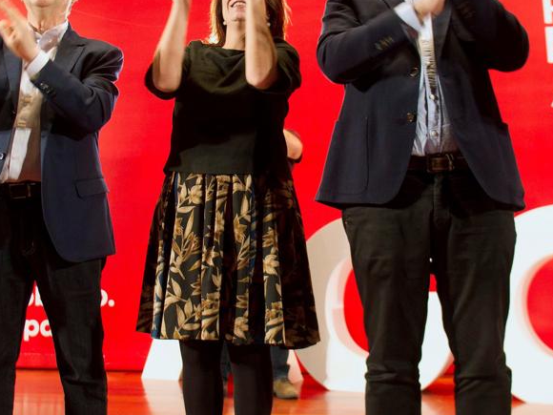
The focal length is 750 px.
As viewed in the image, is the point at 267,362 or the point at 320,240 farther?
the point at 320,240

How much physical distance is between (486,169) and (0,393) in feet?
4.56

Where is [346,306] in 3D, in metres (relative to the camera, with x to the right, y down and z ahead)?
(0.41, 0.58, 4.39)

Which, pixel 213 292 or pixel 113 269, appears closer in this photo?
pixel 213 292

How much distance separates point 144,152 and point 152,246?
2720 millimetres

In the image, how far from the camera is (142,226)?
459 cm

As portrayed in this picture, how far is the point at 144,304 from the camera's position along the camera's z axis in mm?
1984

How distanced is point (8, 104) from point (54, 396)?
89.2 inches

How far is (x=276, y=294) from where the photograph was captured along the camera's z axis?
184cm

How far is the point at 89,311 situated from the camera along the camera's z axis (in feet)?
6.59

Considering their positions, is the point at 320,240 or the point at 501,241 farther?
the point at 320,240

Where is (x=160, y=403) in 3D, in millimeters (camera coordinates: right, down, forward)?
(-578, 974, 3705)

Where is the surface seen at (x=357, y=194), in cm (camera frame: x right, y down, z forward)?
(19, -3, 182)

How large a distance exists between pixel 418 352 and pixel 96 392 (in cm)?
87

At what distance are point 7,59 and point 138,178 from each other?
2.54 meters

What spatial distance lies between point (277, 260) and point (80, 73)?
782 mm

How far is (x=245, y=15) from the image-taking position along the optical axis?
77.6 inches

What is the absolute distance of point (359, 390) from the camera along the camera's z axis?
405 centimetres

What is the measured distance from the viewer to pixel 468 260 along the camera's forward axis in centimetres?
178

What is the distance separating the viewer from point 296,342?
1.84 meters

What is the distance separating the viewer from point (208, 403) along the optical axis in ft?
6.20
